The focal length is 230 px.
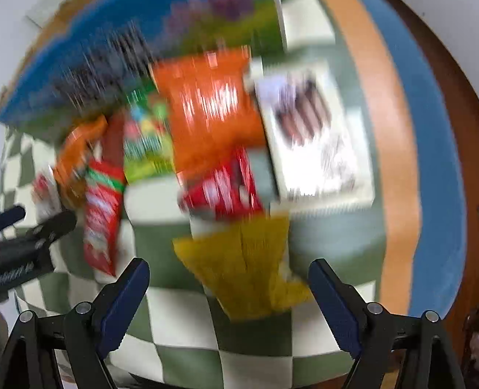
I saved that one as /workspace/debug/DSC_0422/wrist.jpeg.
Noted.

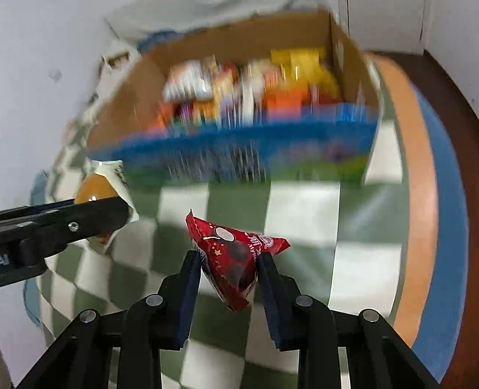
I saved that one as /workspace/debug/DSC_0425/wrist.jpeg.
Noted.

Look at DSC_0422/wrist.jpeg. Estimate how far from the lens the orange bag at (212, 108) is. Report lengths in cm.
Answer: 18.1 cm.
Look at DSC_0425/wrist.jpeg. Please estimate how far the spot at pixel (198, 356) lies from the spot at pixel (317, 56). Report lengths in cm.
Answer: 46.3 cm.
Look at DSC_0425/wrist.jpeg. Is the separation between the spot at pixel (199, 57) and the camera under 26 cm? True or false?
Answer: False.
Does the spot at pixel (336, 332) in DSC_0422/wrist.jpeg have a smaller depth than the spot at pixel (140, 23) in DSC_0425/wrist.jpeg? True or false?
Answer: True.
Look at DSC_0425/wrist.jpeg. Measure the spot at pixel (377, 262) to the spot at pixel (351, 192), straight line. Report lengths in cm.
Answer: 8.0 cm.
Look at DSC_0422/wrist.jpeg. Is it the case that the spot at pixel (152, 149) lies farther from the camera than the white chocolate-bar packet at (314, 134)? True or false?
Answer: True.
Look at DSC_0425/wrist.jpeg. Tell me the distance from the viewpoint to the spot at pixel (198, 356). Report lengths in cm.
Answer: 22.1 cm.
